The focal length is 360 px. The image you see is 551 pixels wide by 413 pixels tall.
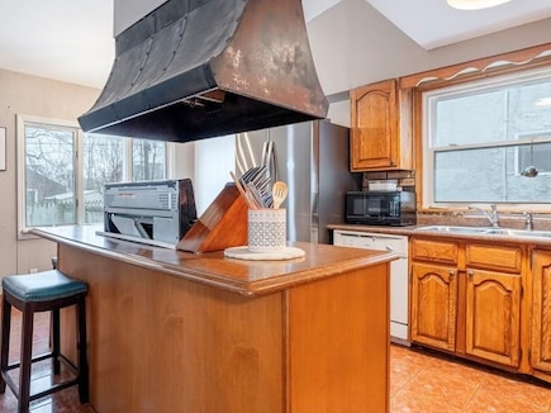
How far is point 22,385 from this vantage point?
1.70m

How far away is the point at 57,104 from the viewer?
3.99m

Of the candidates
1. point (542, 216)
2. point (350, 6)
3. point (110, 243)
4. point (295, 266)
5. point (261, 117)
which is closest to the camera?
point (295, 266)

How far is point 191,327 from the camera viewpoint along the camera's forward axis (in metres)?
1.23

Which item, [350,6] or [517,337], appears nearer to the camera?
[517,337]

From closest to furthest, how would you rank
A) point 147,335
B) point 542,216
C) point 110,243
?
1. point 147,335
2. point 110,243
3. point 542,216

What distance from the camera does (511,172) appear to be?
9.67ft

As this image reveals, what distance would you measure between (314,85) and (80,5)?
2215mm

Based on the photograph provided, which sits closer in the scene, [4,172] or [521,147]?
[521,147]

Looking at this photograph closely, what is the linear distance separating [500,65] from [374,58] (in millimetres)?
1032

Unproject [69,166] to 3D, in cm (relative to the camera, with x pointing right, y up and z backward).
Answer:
(-247, 48, -415)

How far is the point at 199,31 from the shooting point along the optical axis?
5.34ft

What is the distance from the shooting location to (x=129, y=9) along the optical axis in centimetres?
218

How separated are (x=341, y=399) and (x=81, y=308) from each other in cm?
140

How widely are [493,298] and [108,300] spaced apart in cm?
232

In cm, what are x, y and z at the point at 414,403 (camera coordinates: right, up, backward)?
(78, -110, -210)

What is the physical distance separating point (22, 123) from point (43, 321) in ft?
6.86

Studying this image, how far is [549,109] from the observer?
2.77 metres

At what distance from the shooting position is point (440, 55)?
3022 millimetres

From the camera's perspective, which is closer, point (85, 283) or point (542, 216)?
point (85, 283)

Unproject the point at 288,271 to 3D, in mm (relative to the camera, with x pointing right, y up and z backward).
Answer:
(35, -194, -1085)

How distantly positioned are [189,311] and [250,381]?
314 millimetres

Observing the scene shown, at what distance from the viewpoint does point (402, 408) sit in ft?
6.72
